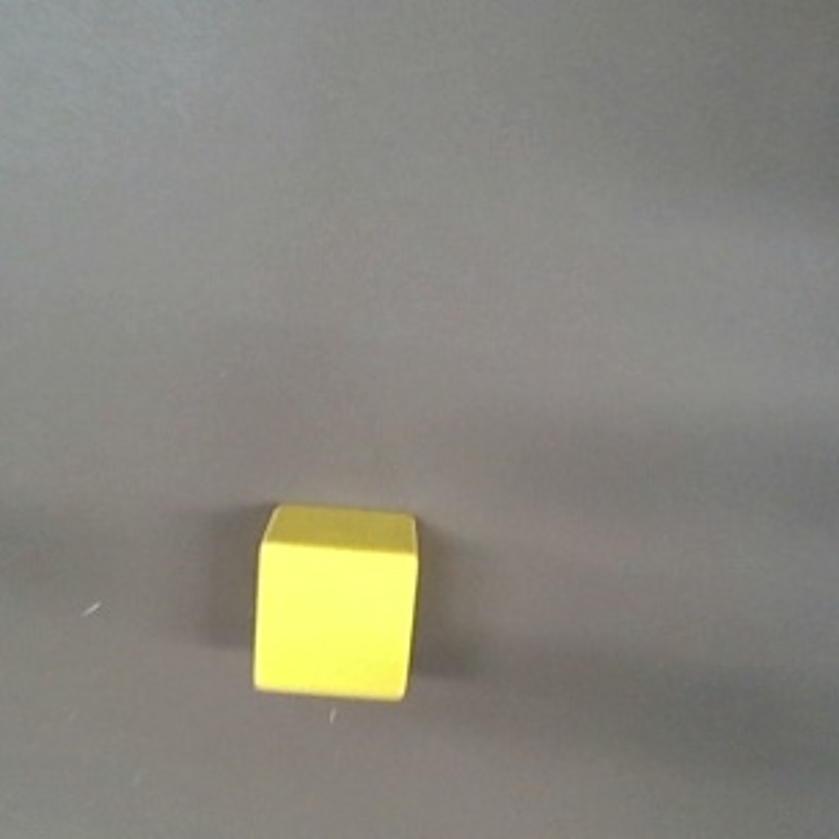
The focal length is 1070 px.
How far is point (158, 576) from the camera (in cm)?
38.5
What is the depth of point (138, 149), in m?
0.346
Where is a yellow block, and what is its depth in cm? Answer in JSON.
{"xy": [336, 584], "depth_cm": 33.7}
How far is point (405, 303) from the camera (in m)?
0.359
